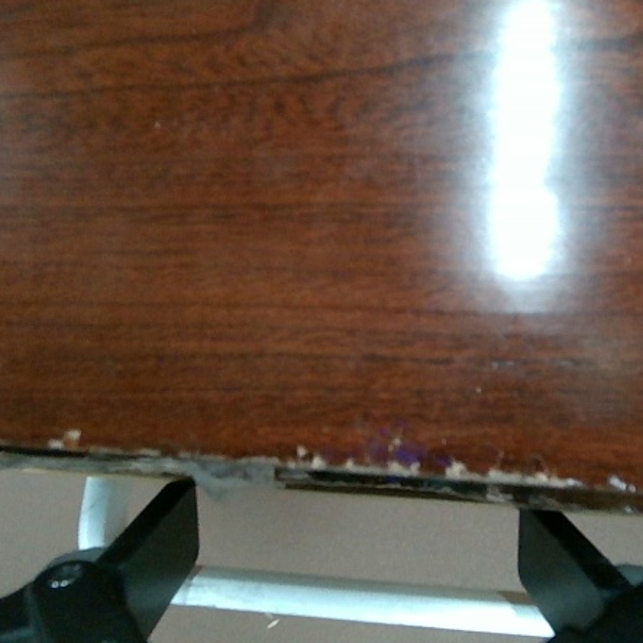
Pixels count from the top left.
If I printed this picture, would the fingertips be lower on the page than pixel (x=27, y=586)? No.
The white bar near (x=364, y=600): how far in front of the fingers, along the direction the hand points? Estimated 1.7 cm.
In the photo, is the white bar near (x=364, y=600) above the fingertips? No.
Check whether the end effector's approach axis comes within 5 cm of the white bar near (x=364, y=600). Yes
